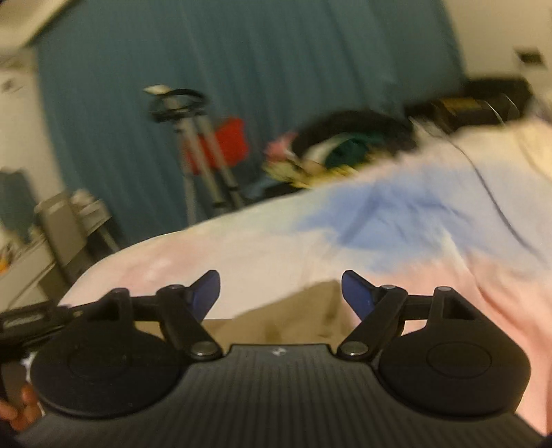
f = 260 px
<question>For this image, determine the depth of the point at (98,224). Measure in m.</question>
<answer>1.47</answer>
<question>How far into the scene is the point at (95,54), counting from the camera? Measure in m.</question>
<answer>1.17</answer>
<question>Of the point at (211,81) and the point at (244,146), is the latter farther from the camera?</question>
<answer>nope</answer>
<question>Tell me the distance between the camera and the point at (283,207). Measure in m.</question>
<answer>0.47</answer>
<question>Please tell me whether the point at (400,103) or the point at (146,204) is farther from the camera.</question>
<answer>point at (146,204)</answer>
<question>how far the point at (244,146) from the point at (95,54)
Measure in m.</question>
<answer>1.41</answer>
